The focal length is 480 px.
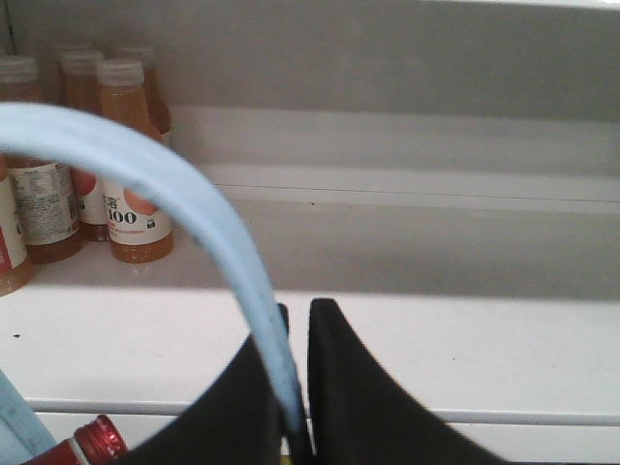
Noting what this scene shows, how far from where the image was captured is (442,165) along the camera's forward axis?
0.638m

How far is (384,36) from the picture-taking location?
56.8cm

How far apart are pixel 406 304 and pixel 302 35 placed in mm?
335

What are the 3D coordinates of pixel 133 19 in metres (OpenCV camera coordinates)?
(-0.193, -0.221, 0.554)

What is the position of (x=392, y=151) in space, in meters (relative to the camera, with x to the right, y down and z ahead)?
(0.123, -0.078, 0.629)

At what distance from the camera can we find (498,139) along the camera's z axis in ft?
2.049

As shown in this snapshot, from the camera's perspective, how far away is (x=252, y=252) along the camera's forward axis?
0.306 ft

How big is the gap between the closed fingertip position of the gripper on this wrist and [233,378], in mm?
43

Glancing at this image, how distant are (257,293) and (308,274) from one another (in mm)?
414

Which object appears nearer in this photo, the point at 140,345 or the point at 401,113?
the point at 140,345

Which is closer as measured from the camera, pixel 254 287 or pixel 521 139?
pixel 254 287

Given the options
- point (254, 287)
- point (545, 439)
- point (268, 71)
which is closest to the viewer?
point (254, 287)

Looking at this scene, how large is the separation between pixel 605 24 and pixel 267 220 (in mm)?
451

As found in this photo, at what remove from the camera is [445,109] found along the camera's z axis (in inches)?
23.88

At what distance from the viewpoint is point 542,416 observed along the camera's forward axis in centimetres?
35.5

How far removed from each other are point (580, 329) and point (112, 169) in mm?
491

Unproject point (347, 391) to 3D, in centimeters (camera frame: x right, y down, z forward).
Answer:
(0.8, 2.9, 7.6)

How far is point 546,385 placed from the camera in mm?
384

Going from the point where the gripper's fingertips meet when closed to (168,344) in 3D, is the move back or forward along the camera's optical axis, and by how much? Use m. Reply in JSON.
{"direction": "forward", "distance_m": 0.274}

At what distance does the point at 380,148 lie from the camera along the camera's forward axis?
62.8 cm

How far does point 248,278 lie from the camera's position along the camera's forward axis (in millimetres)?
87

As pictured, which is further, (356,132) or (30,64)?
(356,132)

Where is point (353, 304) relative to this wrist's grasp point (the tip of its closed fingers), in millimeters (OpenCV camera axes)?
(51, 60, 335)

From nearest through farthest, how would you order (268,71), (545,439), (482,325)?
1. (545,439)
2. (482,325)
3. (268,71)

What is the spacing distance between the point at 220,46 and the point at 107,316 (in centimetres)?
33.6

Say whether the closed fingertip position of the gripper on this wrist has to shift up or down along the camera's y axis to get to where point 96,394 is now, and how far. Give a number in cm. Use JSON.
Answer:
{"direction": "down", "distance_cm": 10.5}

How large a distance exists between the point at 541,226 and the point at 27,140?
2.191ft
